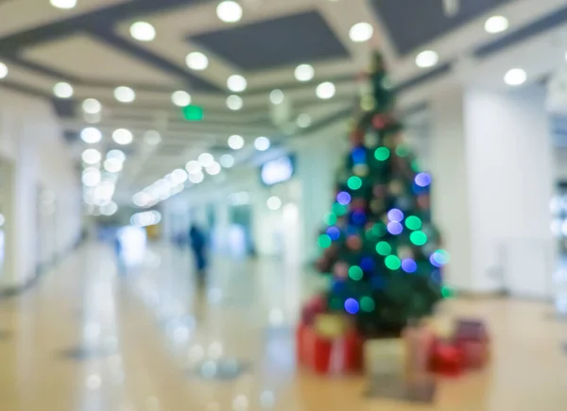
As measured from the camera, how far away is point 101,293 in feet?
32.3

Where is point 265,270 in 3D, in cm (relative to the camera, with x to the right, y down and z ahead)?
(-49, 174, 1454)

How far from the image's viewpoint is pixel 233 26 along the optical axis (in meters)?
6.28

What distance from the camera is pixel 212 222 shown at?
3003cm

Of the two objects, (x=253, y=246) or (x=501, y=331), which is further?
(x=253, y=246)

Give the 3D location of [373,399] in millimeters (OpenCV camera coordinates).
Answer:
(633, 1359, 3826)

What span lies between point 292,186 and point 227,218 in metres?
10.9

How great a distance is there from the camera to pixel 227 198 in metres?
26.3

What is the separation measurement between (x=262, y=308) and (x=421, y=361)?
3.93m

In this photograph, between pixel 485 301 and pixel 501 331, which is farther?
pixel 485 301

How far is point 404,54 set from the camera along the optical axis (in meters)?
7.42

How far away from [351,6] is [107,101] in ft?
17.7

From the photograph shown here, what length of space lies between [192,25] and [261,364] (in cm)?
375

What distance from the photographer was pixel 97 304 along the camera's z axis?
8.48 m

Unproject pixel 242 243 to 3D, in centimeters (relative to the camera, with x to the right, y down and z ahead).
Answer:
(-177, 163, 2353)

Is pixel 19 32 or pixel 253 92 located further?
pixel 253 92

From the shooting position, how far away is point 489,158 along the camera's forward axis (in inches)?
356

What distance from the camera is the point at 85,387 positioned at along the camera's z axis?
4.14 m

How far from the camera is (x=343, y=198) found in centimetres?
485

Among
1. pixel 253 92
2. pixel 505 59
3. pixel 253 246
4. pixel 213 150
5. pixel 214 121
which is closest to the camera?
pixel 505 59

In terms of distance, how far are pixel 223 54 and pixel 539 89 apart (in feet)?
18.0

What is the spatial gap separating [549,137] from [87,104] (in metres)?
8.23

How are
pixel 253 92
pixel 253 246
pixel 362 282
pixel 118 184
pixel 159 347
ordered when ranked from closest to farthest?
pixel 362 282, pixel 159 347, pixel 253 92, pixel 253 246, pixel 118 184
